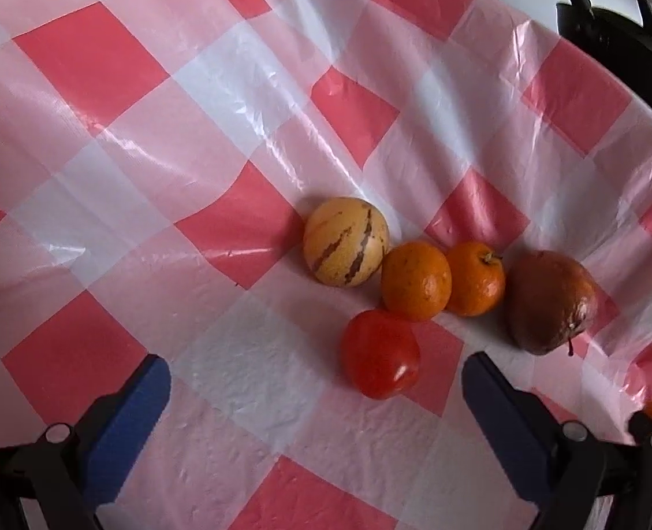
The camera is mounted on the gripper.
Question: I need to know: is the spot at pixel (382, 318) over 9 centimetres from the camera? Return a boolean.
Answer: true

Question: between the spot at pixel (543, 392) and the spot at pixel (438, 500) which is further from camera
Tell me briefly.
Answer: Probably the spot at pixel (543, 392).

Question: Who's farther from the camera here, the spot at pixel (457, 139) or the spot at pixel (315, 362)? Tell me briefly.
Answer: The spot at pixel (457, 139) is deeper.

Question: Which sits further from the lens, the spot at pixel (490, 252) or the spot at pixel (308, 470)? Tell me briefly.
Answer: The spot at pixel (490, 252) is farther.

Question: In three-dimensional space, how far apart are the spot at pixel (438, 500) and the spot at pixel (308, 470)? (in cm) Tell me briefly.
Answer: 6.0 centimetres

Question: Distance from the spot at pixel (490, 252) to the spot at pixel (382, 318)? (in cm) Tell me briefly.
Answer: Roughly 8.7 centimetres in a straight line.

